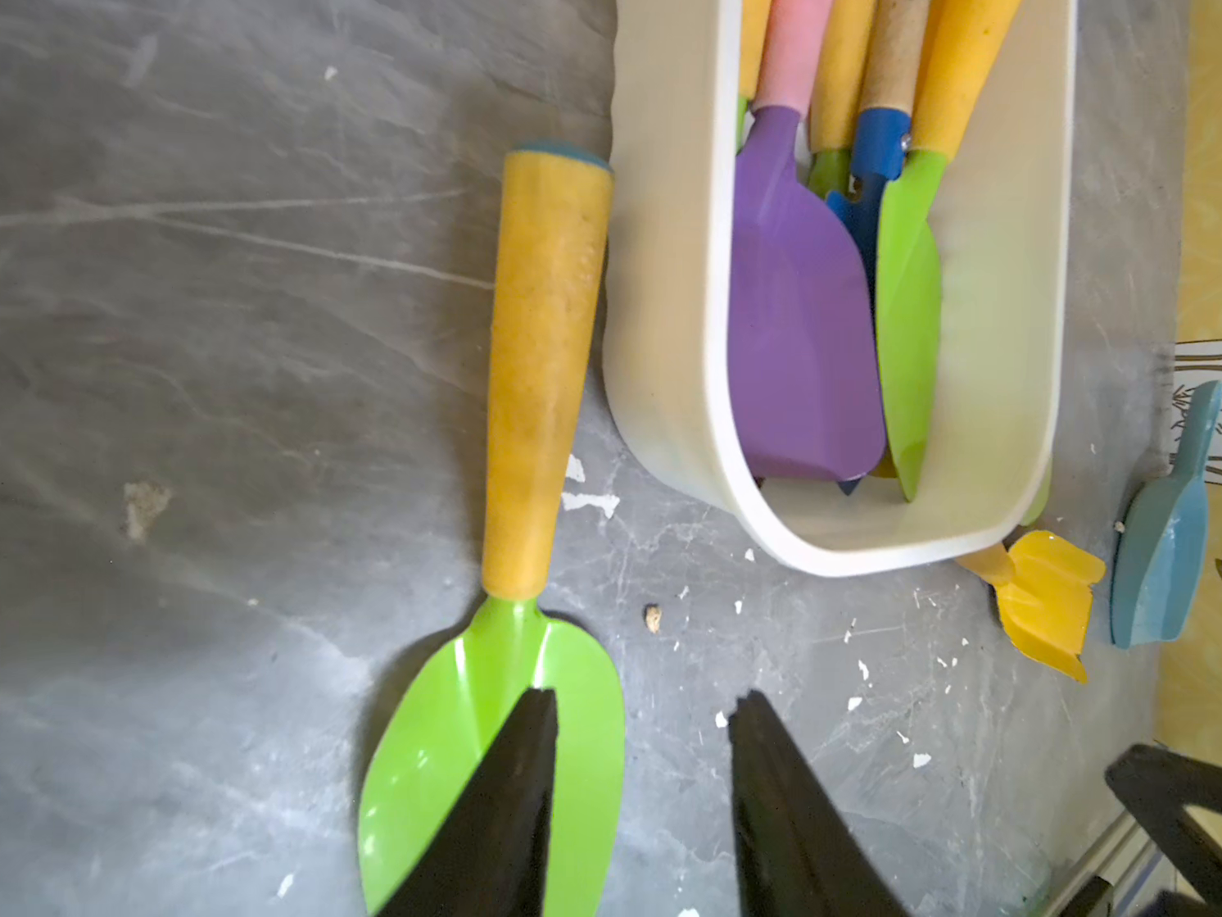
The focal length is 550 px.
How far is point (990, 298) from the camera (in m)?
0.209
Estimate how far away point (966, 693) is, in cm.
29.8
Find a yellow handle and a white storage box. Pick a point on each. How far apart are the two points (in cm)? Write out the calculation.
Yellow handle: at (556, 181), depth ≈ 11.6 cm
White storage box: at (998, 218), depth ≈ 20.7 cm
Difference across the image ≈ 15.7 cm
Depth difference = 20.7 - 11.6 = 9.1 cm
Straight-line distance = √(difference across the image² + depth difference²) = √(15.7² + 9.1²) = 18.1 cm
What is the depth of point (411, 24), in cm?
13.5
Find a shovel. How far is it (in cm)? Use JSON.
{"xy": [518, 652], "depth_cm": 14.5}
